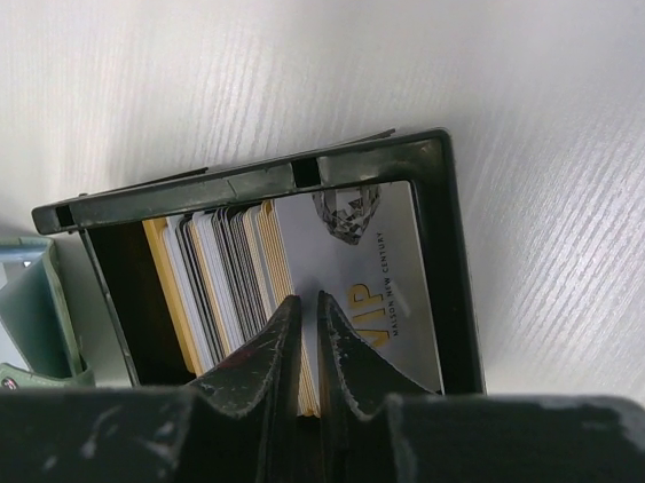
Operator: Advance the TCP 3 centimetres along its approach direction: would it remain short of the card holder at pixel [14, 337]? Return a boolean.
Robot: false
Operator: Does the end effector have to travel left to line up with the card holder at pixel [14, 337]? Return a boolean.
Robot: true
